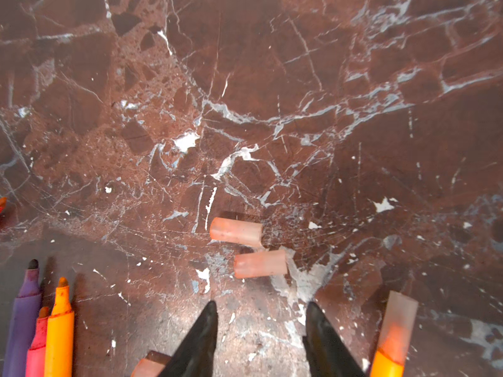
**Work out the camera-relative left/right, up/down and forward/back move that takes the purple pen seen at <26, 305> to the spot where the orange pen seen at <60, 324> is. I need it in centimeters. Count right and down and forward as positive. Return JSON.**
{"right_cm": 3.3, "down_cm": 1.0, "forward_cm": -0.6}

**Which way should the gripper move sideways to get away from the pen cap seen at <401, 308>, left or right? Return JSON.**
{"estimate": "left"}

